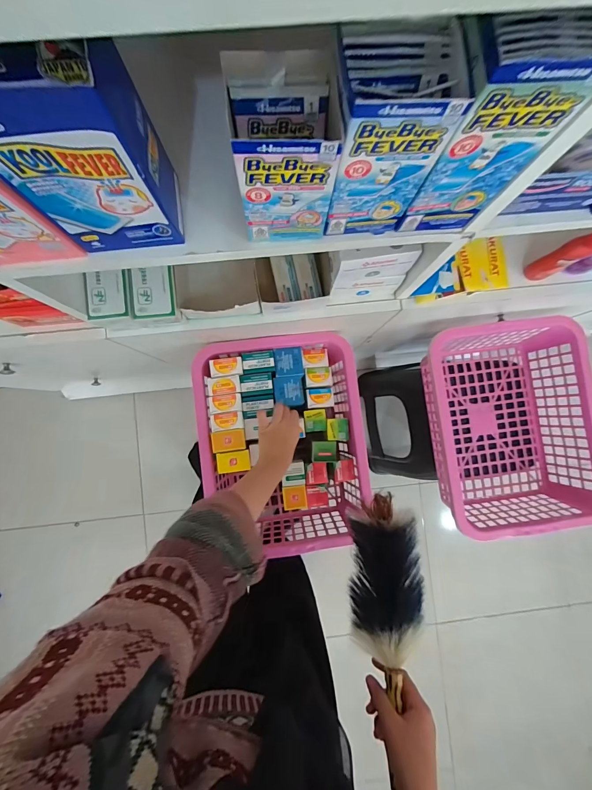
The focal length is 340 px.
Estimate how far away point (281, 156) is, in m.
0.250
